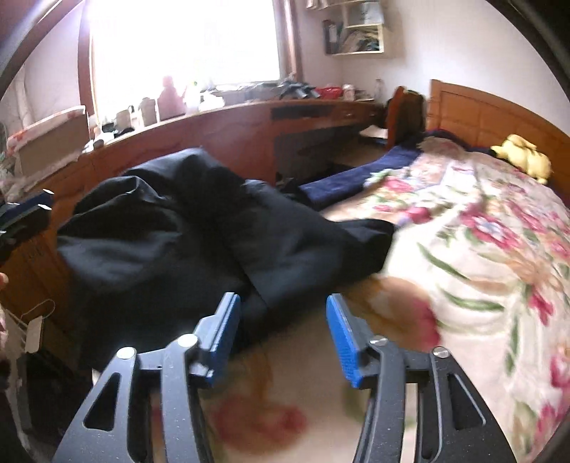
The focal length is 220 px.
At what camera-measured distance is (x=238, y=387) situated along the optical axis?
132mm

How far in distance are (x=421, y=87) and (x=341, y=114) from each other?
0.792 m

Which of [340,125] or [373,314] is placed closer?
[373,314]

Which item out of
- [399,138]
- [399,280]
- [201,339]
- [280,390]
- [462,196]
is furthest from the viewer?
[399,138]

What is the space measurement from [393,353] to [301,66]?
76.16 inches

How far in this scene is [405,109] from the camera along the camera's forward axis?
903 mm

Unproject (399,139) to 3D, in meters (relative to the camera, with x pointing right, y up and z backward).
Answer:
(0.588, 0.524, -0.913)

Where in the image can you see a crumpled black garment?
(185, 235)

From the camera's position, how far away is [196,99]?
29.77 inches

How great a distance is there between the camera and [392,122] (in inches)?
34.21

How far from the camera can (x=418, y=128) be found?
3.734 feet

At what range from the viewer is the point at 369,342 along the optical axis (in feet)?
0.228

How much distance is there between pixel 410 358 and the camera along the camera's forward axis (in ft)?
0.205

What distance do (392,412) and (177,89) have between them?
1267mm

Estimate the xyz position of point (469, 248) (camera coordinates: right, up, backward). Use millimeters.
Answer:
(272, -9, -236)

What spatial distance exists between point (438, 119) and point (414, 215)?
143.3 centimetres

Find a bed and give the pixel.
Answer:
[499, 249]

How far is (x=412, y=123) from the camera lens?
41.15 inches

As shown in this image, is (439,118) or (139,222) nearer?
(139,222)
